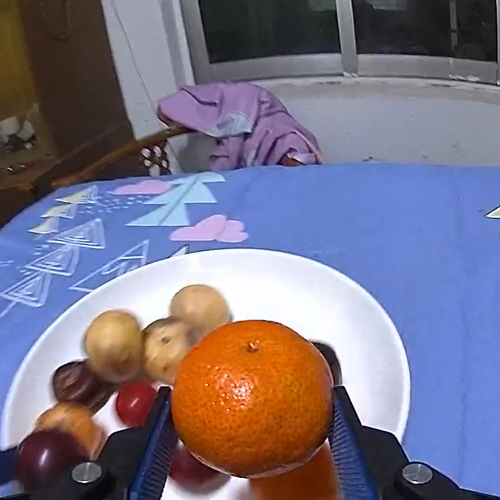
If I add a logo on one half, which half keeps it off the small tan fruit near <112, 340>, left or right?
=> right
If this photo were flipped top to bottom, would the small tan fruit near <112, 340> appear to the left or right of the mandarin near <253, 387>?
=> left
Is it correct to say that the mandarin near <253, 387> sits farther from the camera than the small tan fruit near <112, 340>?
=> no
